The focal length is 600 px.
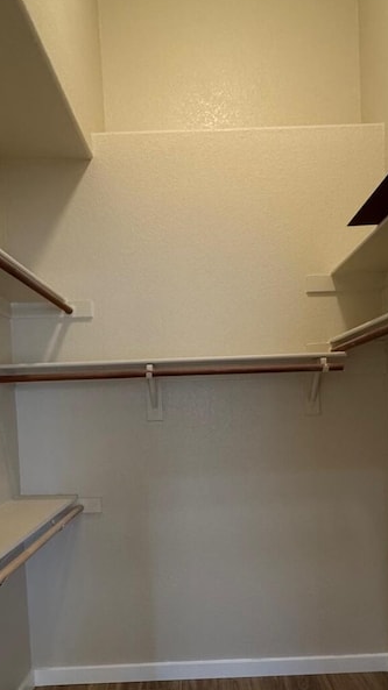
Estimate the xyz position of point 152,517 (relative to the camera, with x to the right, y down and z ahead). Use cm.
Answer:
(-18, 75, 249)

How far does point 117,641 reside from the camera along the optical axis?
2.45m

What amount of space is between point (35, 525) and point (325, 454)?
131 centimetres

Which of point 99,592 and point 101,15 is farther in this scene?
point 101,15

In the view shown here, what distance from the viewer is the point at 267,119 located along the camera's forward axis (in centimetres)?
290

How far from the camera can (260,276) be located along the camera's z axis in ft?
8.48

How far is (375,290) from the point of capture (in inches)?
102

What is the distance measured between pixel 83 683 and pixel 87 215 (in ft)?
6.59

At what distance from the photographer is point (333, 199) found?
2610 millimetres

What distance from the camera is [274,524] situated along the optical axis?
2.49m

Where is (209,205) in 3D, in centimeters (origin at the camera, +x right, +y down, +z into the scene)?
(7, -56, 261)

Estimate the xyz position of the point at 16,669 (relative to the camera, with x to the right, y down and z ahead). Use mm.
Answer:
(-722, 1322, 2259)

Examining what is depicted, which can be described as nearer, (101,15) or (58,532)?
(58,532)

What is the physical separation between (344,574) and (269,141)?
1.86m

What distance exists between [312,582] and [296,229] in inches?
59.6

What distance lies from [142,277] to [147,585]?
4.34ft

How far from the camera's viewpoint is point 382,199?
1.82 m

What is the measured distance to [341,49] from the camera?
114 inches

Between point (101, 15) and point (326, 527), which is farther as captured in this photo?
point (101, 15)

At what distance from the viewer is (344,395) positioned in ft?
8.33

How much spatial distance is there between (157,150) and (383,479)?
5.51ft
